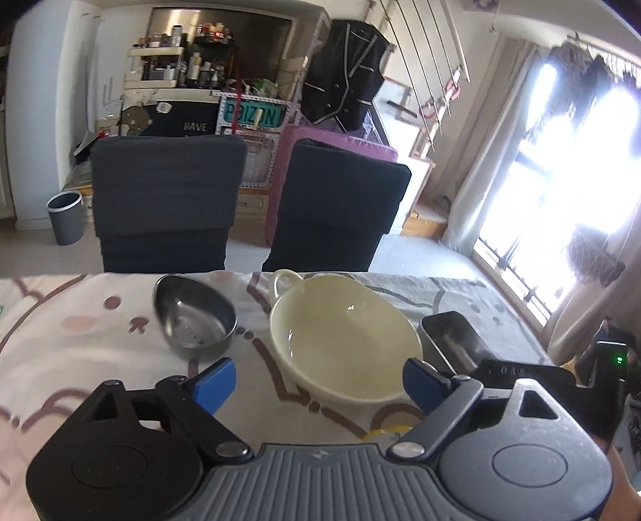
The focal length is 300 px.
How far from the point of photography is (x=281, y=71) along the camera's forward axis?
161.2 cm

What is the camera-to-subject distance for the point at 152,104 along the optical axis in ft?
4.108

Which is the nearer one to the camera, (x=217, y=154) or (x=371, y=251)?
(x=217, y=154)

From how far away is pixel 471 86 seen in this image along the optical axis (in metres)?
2.023

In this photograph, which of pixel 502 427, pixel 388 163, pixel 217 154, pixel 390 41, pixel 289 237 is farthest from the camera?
pixel 390 41

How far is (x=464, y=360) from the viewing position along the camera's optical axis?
0.419m

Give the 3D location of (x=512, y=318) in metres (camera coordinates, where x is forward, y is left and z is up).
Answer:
(0.554, -0.419, -0.055)

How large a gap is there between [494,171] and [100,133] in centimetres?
313.2

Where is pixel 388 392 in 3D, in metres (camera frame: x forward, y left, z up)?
(0.315, -0.076, -0.110)

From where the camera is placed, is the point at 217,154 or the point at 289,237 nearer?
the point at 217,154

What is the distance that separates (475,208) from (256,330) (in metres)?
2.613

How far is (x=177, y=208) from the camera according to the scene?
2.160ft

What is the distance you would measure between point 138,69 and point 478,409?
196.6cm

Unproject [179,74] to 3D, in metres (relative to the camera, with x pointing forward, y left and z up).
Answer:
(1.231, 0.802, 1.251)

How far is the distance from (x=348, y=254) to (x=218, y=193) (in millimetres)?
505

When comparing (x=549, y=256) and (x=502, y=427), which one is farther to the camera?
(x=549, y=256)

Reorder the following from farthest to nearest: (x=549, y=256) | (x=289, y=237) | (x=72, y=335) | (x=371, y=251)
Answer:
1. (x=549, y=256)
2. (x=371, y=251)
3. (x=289, y=237)
4. (x=72, y=335)

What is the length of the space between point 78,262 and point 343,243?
1.404 m

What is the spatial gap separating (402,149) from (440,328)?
6.178ft

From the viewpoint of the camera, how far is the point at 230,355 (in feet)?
1.051

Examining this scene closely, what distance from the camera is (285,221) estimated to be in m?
0.897

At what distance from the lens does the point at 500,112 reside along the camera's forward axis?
6.332ft

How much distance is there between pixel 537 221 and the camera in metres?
2.048
